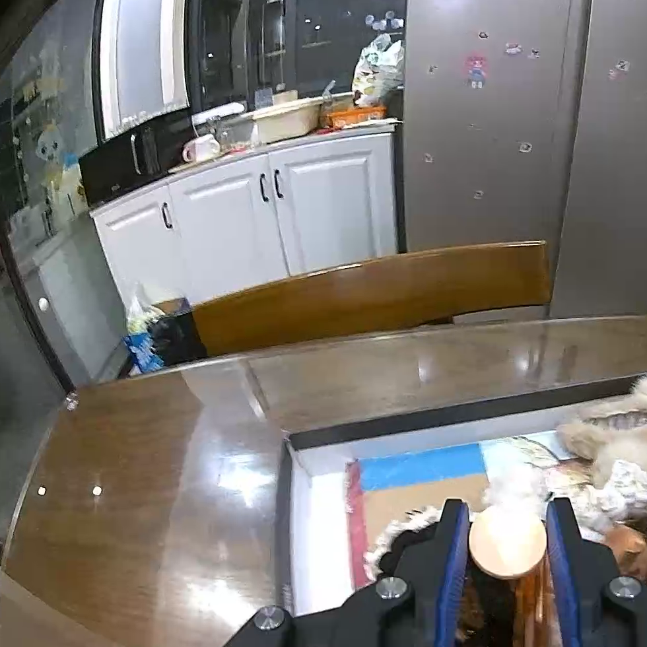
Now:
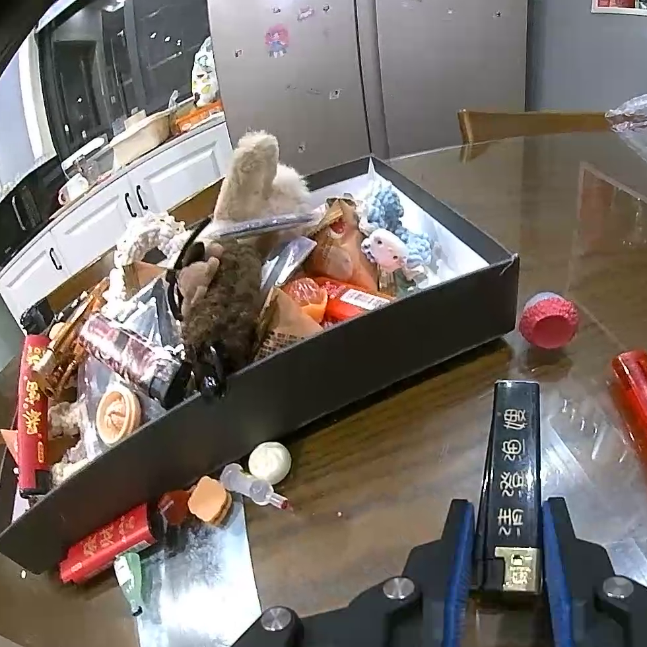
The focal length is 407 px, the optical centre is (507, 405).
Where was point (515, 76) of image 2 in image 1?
out of view
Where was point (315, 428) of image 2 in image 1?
out of view
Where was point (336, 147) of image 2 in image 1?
[512, 208]
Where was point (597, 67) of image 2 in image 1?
out of view
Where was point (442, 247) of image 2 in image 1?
out of view
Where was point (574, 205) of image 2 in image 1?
out of view
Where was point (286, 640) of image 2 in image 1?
on the gripper
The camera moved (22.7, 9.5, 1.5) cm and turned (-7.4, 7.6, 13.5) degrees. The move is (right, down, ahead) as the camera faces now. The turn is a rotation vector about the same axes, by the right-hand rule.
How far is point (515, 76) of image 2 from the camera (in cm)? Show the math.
In image 1: out of view, so can't triangulate
Depth by eye ≈ 95.1 cm
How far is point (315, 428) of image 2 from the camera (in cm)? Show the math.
In image 1: out of view, so can't triangulate
Depth by eye ≈ 16.0 cm
